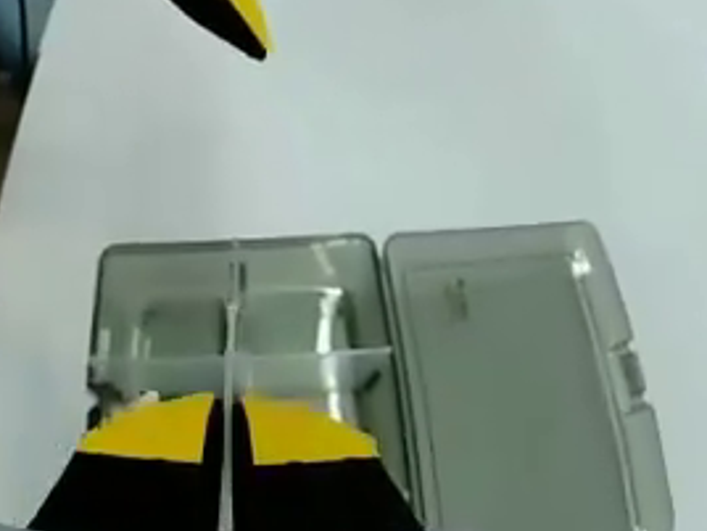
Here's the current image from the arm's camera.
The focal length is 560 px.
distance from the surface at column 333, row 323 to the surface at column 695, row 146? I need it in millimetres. 297
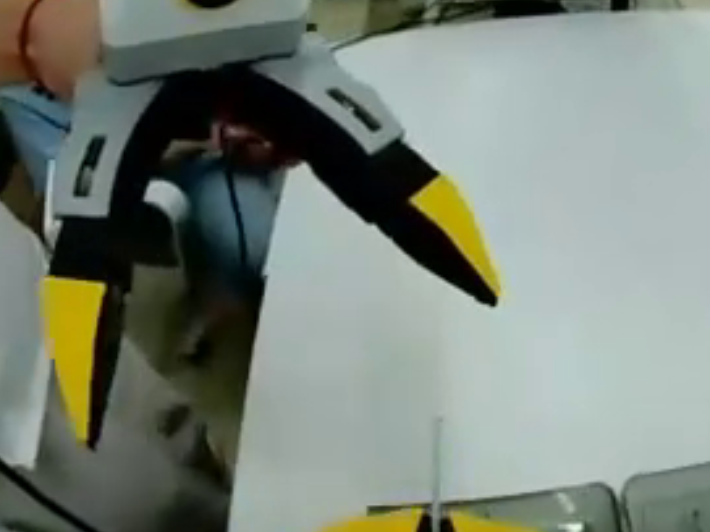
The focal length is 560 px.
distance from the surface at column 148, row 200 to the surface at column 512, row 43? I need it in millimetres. 606
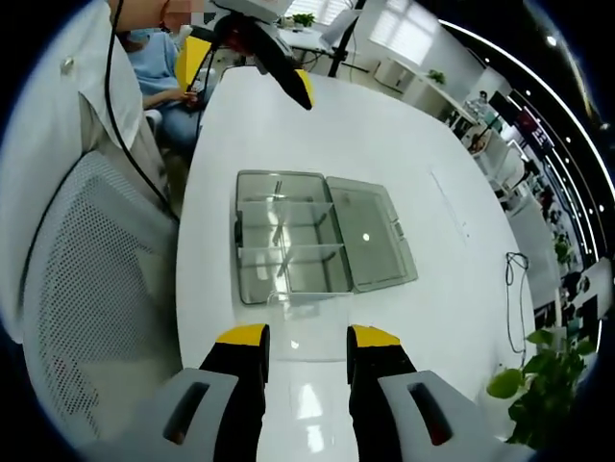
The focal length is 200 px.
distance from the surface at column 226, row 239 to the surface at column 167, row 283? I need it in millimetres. 97
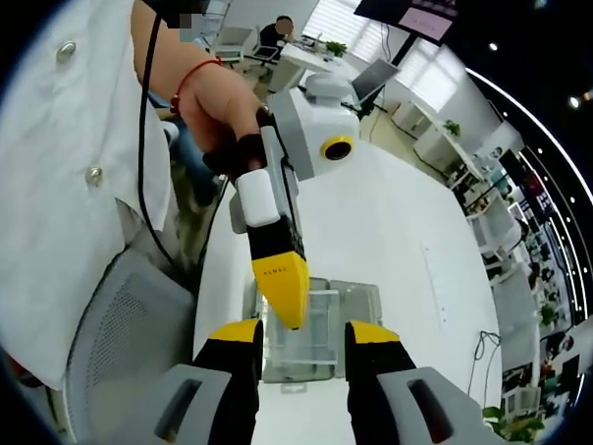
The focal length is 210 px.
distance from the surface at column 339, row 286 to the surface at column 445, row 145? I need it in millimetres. 3986
